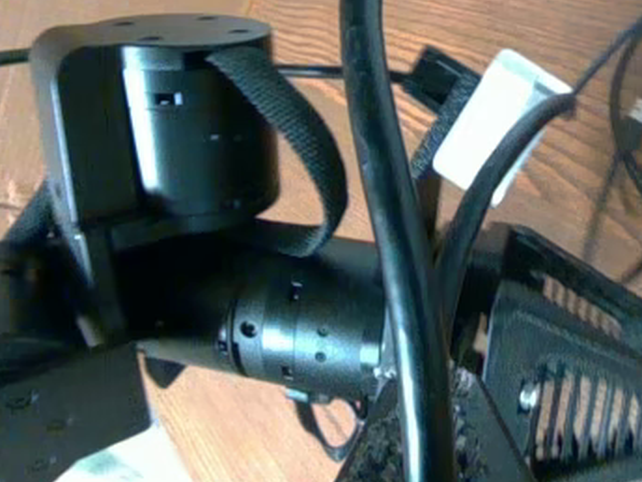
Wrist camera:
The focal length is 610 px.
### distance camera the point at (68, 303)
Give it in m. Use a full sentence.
Judging by eye, the point at (68, 303) is 0.209 m from the camera.

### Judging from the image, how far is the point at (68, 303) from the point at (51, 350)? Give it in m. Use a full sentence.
The 3D distance between the point at (68, 303) and the point at (51, 350) comes to 0.026 m.

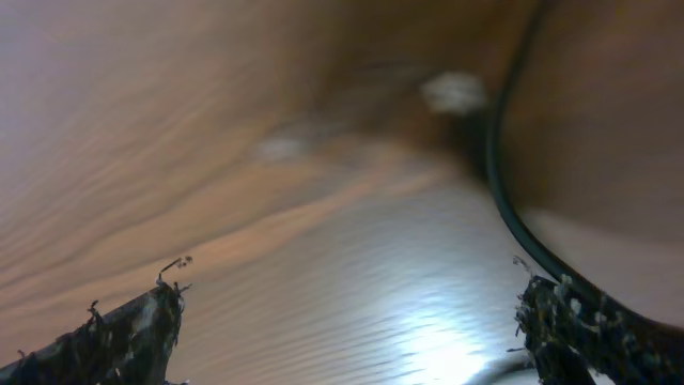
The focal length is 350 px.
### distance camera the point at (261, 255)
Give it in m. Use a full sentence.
Judging by eye, the point at (261, 255) is 0.170 m from the camera.

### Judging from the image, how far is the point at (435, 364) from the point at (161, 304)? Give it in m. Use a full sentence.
The 3D distance between the point at (435, 364) and the point at (161, 304) comes to 0.115 m.

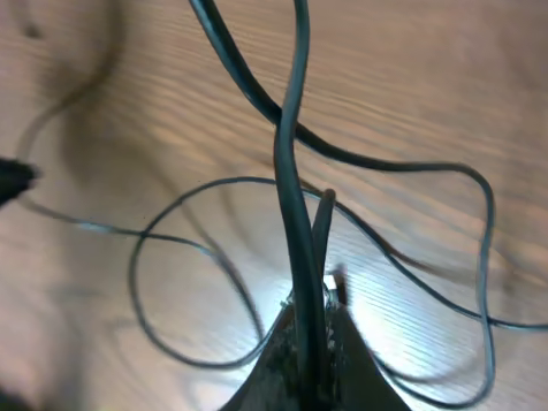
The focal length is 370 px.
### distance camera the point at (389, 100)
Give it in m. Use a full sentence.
Judging by eye, the point at (389, 100) is 0.288 m from the camera.

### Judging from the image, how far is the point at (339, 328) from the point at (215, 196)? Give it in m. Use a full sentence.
The 3D distance between the point at (339, 328) and the point at (215, 196) comes to 0.296 m.

